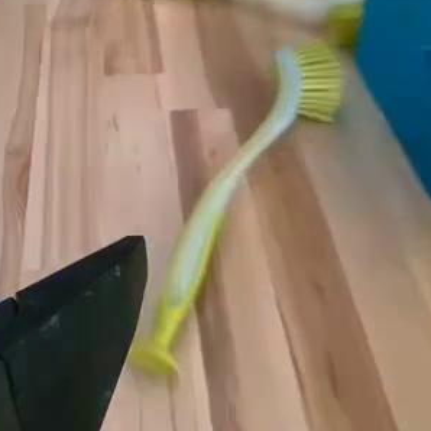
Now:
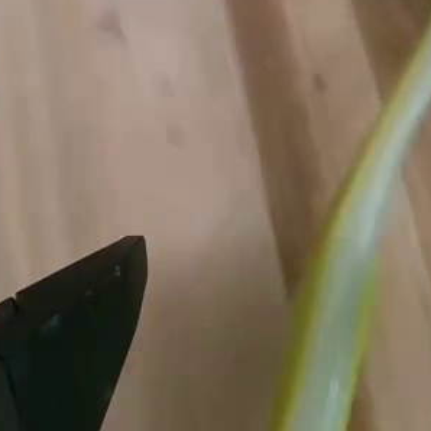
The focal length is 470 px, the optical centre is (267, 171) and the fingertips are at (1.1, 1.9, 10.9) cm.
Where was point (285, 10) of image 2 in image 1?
[198, 122]
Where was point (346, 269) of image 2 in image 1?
[206, 215]
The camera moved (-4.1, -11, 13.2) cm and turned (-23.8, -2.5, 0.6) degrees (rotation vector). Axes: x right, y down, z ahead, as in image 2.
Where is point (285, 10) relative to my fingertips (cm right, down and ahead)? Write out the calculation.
In image 1: (198, 122)
Lens distortion: small
With the camera's turn undone = (198, 122) rotated by (23.8, 2.5, -0.6) degrees = (209, -96)
Disparity in y = -96 − 10 = -106 px
Pixels from centre = -96 − 171 = -267 px
Depth = (focal length × move down − pixels from centre × move ahead) ÷ disparity = (470 × (-11) − (-267) × 13.2) ÷ (-106) = (-5170 − (-3524.4)) ÷ (-106) = -1645.6 ÷ (-106) = 15.5 cm
Right of the camera = (x − centre x) × depth ÷ focal length = (285 − 267) × 15.5 ÷ 470 = 0.6 cm
Down from the camera = (y − centre y) × depth ÷ focal length = (10 − 171) × 15.5 ÷ 470 = -5.3 cm
From the fingertips = (right, down, depth) − fingertips = (0.6, -5.3, 15.5) − (1.1, 1.9, 10.9) = (-0.5, -7.2, 4.6) cm
Between the fingers? no
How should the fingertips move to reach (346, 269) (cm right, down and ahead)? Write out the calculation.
In image 1: (206, 215)
Lens distortion: small
With the camera's turn undone = (206, 215) rotated by (23.8, 2.5, -0.6) degrees = (224, 15)
Disparity in y = 15 − 269 = -254 px
Pixels from centre = 15 − 171 = -156 px
Depth = (focal length × move down − pixels from centre × move ahead) ÷ disparity = (470 × (-11) − (-156) × 13.2) ÷ (-254) = (-5170 − (-2059.2)) ÷ (-254) = -3110.8 ÷ (-254) = 12.2 cm
Right of the camera = (x − centre x) × depth ÷ focal length = (346 − 267) × 12.2 ÷ 470 = 2.1 cm
Down from the camera = (y − centre y) × depth ÷ focal length = (269 − 171) × 12.2 ÷ 470 = 2.5 cm
From the fingertips = (right, down, depth) − fingertips = (2.1, 2.5, 12.2) − (1.1, 1.9, 10.9) = (1.0, 0.6, 1.3) cm
Between the fingers? maybe
